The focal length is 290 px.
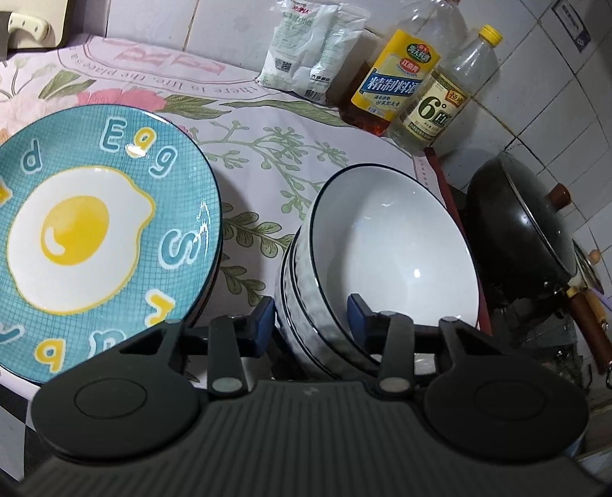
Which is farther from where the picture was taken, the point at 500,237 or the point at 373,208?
the point at 500,237

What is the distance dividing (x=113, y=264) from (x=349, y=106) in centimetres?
34.6

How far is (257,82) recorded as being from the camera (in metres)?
0.351

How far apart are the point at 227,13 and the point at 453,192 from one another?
51.0cm

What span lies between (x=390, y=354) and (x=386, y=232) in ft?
0.423

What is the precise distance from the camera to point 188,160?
179 mm

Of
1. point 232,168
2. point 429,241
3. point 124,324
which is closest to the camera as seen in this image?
point 124,324

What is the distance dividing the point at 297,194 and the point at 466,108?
0.364 meters

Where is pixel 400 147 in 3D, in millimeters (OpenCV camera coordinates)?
(140, -137, 410)

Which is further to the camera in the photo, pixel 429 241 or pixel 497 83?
pixel 497 83

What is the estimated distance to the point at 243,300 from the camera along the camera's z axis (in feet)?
0.624

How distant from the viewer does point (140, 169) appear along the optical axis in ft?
0.585

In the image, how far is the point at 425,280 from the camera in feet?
0.610

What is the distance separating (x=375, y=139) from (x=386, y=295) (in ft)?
0.884

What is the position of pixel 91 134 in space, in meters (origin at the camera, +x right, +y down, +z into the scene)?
(-0.169, -0.079, 0.163)

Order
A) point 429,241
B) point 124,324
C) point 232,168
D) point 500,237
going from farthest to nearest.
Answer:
point 500,237 → point 232,168 → point 429,241 → point 124,324

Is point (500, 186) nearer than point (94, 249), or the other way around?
point (94, 249)

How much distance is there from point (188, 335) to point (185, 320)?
3.7cm

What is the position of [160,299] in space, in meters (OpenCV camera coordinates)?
(-0.080, 0.034, 0.137)

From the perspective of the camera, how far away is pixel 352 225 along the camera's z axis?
19.0cm

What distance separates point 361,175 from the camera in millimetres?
172

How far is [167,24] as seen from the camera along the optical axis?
0.945 feet

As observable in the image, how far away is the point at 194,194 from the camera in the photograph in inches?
6.80
